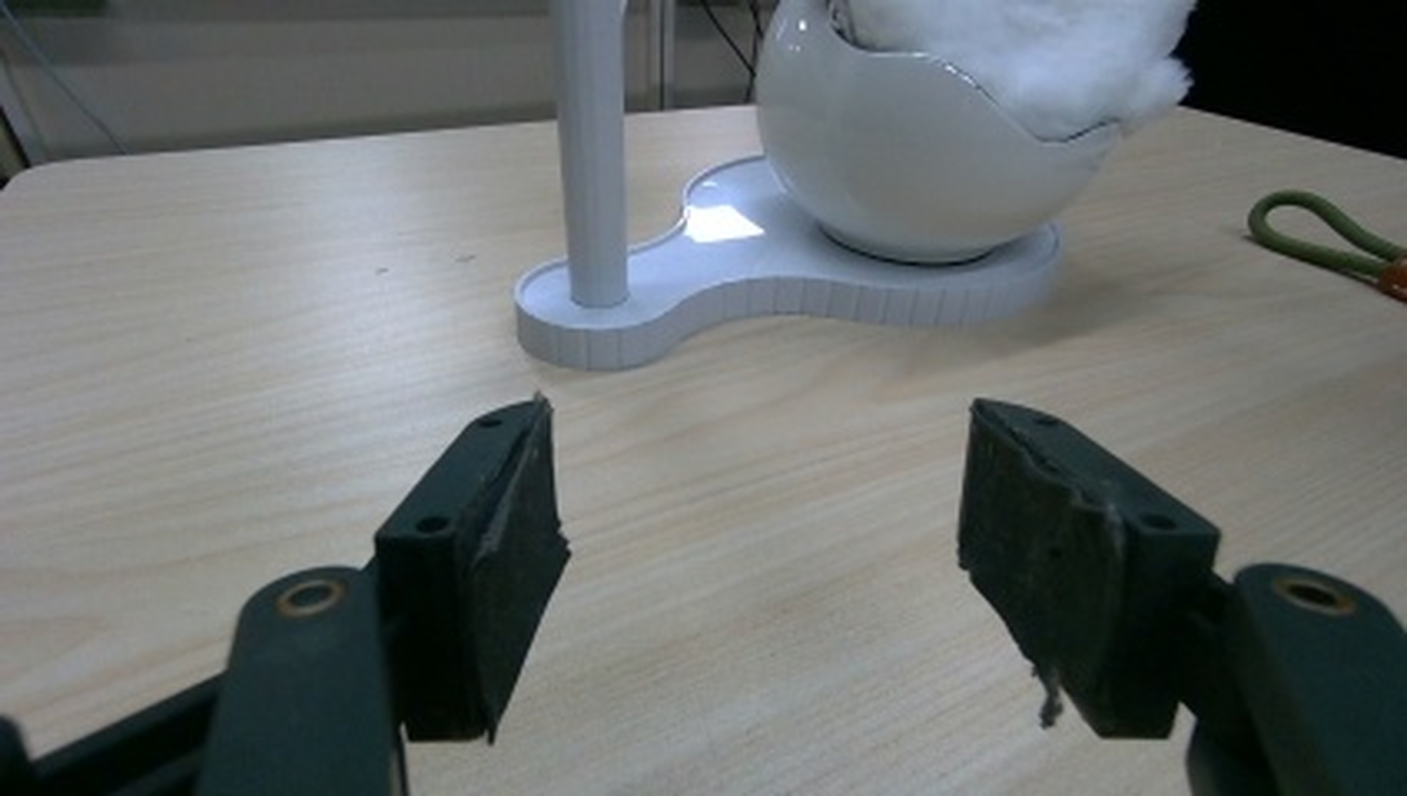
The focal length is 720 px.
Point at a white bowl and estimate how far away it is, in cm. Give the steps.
Pixel: (924, 180)
Edge pixels: (757, 89), (1052, 217)
Size in the image = sqrt((1052 - 757)^2 + (217 - 89)^2) = 322 px
True size: about 11.5 cm
Depth = focal length * true size / size in the image = 720 * 11.5 / 322 = 25.7 cm
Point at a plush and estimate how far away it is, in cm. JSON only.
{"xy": [1073, 61], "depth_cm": 23.9}
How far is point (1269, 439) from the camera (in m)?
0.21
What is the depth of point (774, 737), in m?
0.13
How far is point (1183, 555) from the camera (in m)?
0.07
